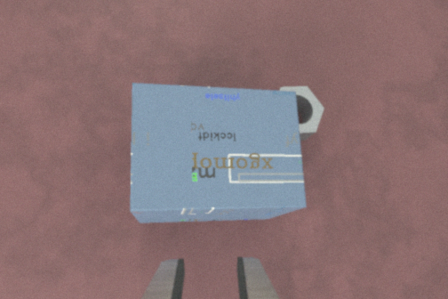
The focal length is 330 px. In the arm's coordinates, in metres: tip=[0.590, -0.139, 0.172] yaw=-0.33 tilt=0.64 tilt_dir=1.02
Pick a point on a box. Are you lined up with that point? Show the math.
Box: pixel (214, 154)
Spot straight below the gripper: (183, 257)
Gap right in the picture ~ 0.012 m
Gap up in the picture ~ 0.056 m
Picture right, in the arm's axes = (cos(yaw), sin(yaw)) = (cos(-0.33), sin(-0.33)) = (0.946, -0.324)
Picture up, in the arm's axes = (-sin(yaw), cos(yaw)) = (0.324, 0.946)
Move = gap right * picture right + gap up * picture up = 0.012 * (0.946, -0.324) + 0.056 * (0.324, 0.946) = (0.029, 0.049) m
Goal = tip + move = (0.590, -0.139) + (0.029, 0.049) = (0.619, -0.090) m
Length of the move = sqrt(0.029**2 + 0.049**2) = 0.057 m
Lined up (within 0.02 m)? 0.057 >= 0.02, so no
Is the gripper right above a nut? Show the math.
Nut: pixel (307, 110)
Spot straight below the gripper: (183, 257)
Gap right in the picture ~ 0.099 m
Gap up in the picture ~ 0.113 m
Picture right, in the arm's axes = (cos(yaw), sin(yaw)) = (cos(-0.33), sin(-0.33)) = (0.946, -0.324)
Picture up, in the arm's axes = (-sin(yaw), cos(yaw)) = (0.324, 0.946)
Move = gap right * picture right + gap up * picture up = 0.099 * (0.946, -0.324) + 0.113 * (0.324, 0.946) = (0.130, 0.075) m
Goal = tip + move = (0.590, -0.139) + (0.130, 0.075) = (0.720, -0.064) m
Length of the move = sqrt(0.130**2 + 0.075**2) = 0.150 m
Lined up (within 0.02 m)? 0.150 >= 0.02, so no
